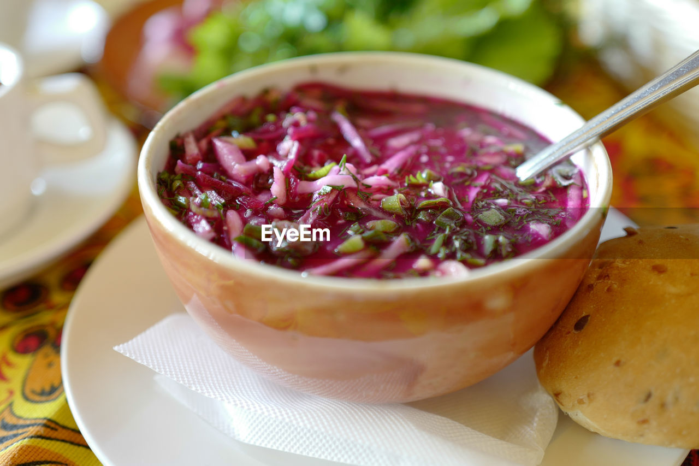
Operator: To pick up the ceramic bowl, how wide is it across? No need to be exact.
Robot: 12 centimeters.
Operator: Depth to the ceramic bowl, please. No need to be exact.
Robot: 21 centimeters.
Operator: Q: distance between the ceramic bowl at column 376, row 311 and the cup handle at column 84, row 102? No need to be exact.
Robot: 20 centimeters.
